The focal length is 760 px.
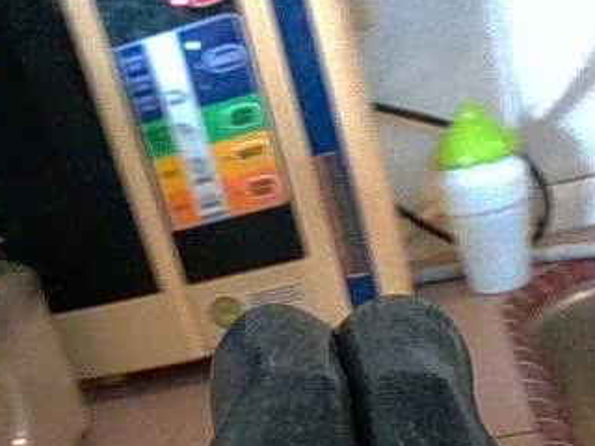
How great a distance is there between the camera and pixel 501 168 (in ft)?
1.437

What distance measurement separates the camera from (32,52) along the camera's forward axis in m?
0.395

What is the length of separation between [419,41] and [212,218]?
21.8cm

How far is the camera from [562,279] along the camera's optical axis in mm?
463

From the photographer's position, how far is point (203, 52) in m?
0.386

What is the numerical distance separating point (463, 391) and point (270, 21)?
1.078 ft

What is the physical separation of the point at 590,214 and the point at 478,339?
0.185 m

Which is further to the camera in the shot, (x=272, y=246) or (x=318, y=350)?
(x=272, y=246)

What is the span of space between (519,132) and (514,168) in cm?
10.1

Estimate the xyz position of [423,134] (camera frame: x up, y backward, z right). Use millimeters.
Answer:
(60, -534, 88)

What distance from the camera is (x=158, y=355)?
422 mm

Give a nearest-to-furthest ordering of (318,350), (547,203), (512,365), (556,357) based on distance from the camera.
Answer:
(318,350) < (512,365) < (556,357) < (547,203)

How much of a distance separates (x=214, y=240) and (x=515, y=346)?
0.553ft

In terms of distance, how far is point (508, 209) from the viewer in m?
0.442

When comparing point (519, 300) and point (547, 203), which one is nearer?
point (519, 300)

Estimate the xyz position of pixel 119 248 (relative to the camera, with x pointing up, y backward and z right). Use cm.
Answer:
(-1.4, -41.1, -9.7)

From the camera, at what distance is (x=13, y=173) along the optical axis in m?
0.411

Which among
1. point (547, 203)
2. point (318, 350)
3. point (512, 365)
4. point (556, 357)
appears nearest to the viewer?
point (318, 350)

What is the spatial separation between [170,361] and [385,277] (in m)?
0.132

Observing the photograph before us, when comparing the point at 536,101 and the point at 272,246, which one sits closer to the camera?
the point at 272,246

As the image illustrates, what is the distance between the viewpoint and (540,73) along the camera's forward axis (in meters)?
0.524

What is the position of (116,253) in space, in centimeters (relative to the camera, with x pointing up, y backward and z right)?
(-1.8, -41.2, -10.0)

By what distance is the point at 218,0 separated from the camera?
38.0 centimetres
